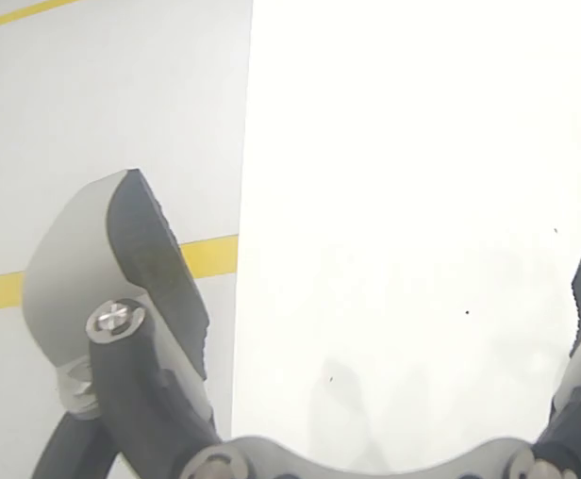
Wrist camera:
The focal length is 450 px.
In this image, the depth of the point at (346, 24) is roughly 353 millimeters.
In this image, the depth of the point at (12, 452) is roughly 1199 millimeters.
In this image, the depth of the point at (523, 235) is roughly 226 millimeters.
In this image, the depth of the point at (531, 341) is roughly 204 millimeters.
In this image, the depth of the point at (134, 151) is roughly 1560 millimeters.
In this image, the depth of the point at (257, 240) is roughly 287 millimeters.
